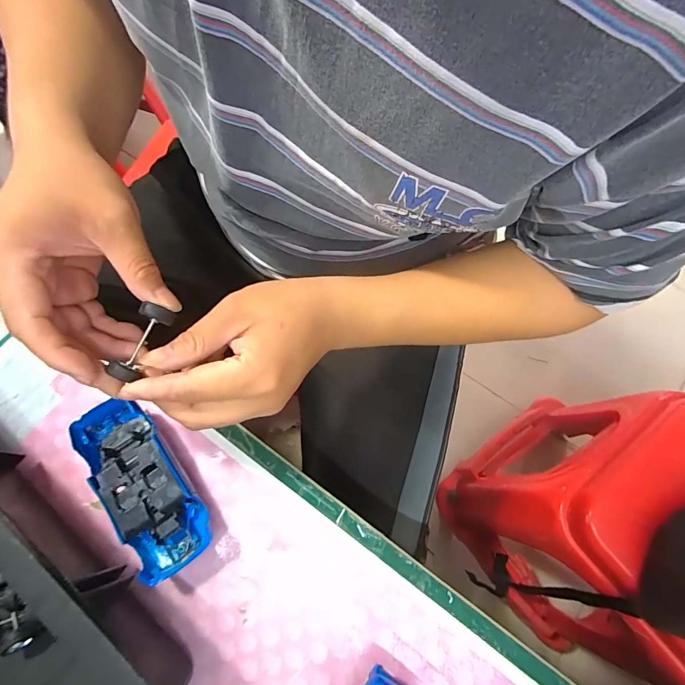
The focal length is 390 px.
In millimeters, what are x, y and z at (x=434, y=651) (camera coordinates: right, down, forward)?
(66, 221, 280)

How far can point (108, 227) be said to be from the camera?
224 mm

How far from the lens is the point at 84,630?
211 millimetres

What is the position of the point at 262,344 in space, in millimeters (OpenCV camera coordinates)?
(-47, 1, 231)

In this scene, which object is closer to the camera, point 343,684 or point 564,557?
point 343,684

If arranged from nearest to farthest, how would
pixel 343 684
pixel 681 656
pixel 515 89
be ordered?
pixel 515 89, pixel 343 684, pixel 681 656

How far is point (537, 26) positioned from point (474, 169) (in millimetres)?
66

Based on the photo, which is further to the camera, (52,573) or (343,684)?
(343,684)

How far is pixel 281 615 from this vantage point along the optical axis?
11.27 inches

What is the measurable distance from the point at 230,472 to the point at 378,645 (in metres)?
0.165

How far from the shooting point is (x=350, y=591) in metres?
0.292

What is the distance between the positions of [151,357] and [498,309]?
0.243m

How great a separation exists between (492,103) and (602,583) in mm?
605

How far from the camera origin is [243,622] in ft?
0.931

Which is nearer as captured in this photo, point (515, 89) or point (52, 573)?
point (515, 89)

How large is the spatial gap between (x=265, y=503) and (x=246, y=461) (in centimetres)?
3.6

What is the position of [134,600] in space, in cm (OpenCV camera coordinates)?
(-15.0, 18.6, 28.2)

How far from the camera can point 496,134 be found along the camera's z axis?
0.624 ft

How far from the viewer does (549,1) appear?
0.147 meters

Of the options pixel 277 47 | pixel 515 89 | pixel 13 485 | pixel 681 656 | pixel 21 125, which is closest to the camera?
pixel 515 89

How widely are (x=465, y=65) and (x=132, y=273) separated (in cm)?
20.8

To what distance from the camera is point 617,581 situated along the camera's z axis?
49.1 centimetres

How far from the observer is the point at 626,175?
19.2 centimetres
